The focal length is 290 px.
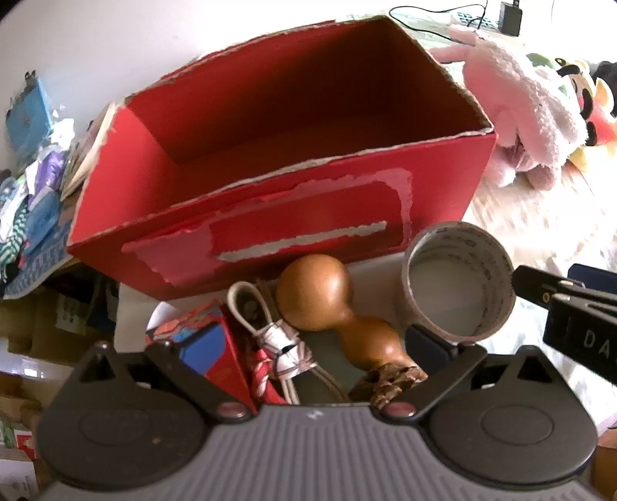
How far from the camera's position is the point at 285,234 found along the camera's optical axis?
0.178 metres

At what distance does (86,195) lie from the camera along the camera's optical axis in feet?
0.560

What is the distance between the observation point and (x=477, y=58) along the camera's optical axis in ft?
0.549

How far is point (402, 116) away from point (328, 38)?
111 millimetres

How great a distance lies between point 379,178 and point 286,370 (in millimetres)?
128

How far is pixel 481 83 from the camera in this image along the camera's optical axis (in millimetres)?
175

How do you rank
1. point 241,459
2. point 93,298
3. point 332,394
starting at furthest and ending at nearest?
point 93,298, point 332,394, point 241,459

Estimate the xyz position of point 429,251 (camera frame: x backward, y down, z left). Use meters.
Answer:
(-0.208, -0.003, -0.085)

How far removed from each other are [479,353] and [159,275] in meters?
0.214

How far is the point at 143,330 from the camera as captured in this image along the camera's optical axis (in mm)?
252

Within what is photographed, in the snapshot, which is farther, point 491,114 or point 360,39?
point 360,39

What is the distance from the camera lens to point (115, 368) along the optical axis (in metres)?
0.064

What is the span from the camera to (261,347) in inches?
7.10

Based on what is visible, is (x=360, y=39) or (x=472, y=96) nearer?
(x=472, y=96)

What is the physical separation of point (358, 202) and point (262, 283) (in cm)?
9.6

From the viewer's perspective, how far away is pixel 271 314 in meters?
0.194

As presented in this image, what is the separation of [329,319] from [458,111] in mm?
161

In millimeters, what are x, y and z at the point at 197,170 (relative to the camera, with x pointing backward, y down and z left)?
(-326, -107, 151)

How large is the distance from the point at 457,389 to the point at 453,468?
0.105ft

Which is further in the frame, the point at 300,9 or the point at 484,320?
the point at 300,9

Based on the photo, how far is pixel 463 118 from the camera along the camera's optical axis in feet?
0.476

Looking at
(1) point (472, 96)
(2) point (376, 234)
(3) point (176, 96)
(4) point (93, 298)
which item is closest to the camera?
(1) point (472, 96)

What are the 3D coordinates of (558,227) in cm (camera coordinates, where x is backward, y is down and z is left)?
(-21.2, -2.8, -24.2)
